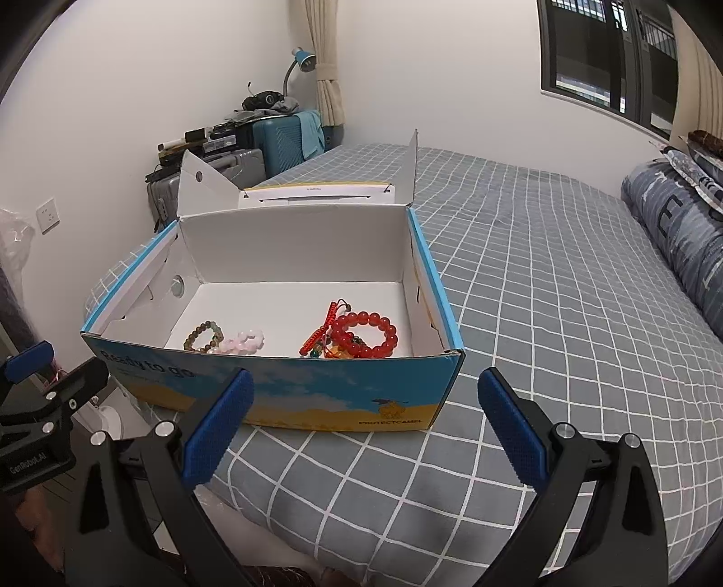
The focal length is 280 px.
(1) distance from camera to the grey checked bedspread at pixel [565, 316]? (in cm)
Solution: 34.2
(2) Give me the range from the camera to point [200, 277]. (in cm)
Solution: 39.0
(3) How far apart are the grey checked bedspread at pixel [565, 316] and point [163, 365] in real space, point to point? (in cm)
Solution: 48.9
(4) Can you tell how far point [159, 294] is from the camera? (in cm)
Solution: 29.1
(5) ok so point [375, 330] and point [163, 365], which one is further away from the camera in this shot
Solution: point [375, 330]
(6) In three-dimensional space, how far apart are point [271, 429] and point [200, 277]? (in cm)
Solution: 28.6
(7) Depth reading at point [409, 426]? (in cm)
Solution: 22.4
